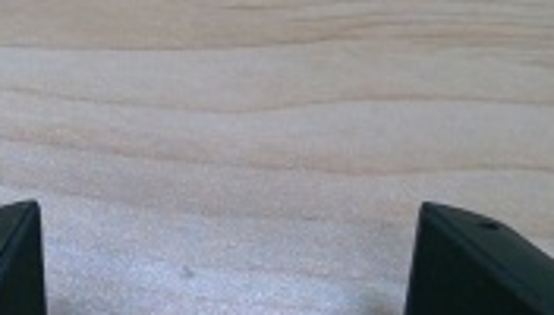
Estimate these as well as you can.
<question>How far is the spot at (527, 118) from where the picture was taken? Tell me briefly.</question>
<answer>Seen from the camera, the spot at (527, 118) lies at a depth of 136 mm.</answer>
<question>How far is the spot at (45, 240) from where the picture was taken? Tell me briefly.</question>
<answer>Seen from the camera, the spot at (45, 240) lies at a depth of 108 mm.</answer>
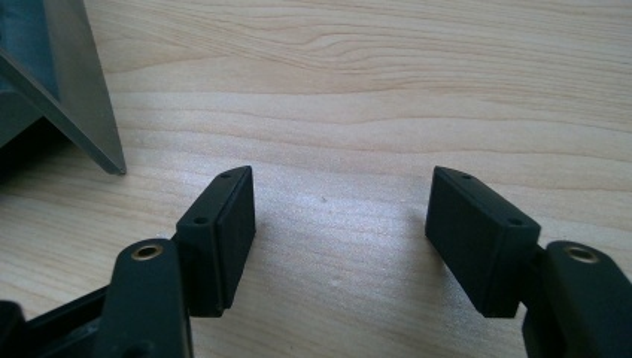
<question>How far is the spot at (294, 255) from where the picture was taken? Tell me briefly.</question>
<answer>Seen from the camera, the spot at (294, 255) lies at a depth of 101 mm.</answer>
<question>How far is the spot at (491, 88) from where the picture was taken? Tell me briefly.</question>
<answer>Seen from the camera, the spot at (491, 88) lies at a depth of 136 mm.</answer>
